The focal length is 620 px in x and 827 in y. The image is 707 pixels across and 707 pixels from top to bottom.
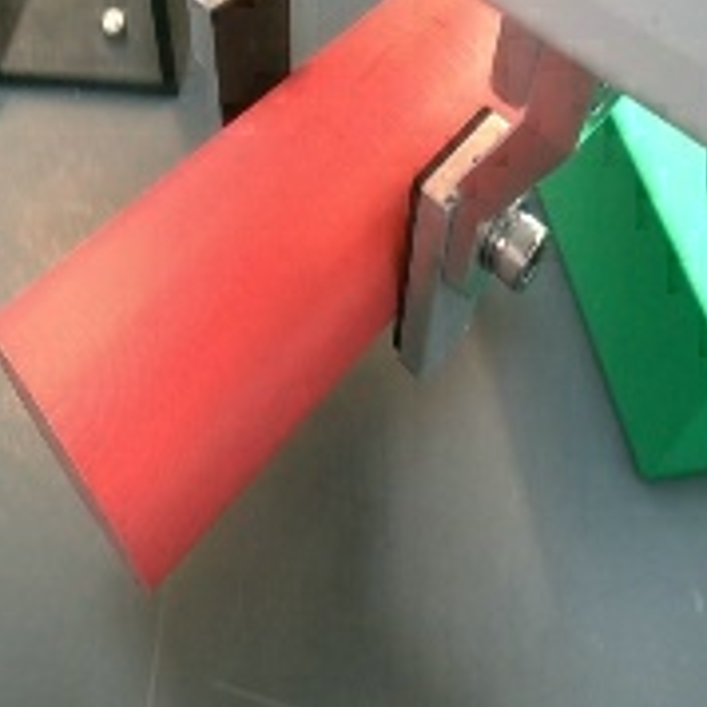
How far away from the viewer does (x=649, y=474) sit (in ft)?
0.652

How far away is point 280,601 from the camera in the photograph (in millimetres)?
175

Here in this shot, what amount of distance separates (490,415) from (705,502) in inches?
2.69

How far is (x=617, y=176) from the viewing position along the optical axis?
0.665 feet

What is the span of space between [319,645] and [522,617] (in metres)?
0.058

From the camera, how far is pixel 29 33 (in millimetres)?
266

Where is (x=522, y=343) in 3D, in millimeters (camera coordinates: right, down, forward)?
(59, -3, 223)

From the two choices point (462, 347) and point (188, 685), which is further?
point (462, 347)

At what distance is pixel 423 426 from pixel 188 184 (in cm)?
10.3

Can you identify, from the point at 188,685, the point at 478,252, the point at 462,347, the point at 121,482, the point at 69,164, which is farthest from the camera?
the point at 69,164

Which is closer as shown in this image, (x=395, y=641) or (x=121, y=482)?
(x=121, y=482)

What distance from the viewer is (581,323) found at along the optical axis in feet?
0.750

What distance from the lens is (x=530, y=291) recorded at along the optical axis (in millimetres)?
233

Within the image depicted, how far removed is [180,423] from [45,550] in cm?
9.1

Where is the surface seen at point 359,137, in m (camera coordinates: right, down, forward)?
(0.001, -0.036, 0.139)

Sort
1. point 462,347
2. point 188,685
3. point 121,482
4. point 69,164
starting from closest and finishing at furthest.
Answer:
point 121,482, point 188,685, point 462,347, point 69,164

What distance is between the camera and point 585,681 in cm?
17.4

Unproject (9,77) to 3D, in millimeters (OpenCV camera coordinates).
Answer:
(-149, -90, 257)

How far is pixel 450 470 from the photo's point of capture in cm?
19.8

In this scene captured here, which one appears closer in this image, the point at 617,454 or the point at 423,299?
the point at 423,299

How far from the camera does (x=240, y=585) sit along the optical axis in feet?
0.579

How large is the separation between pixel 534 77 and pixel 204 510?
0.289 feet
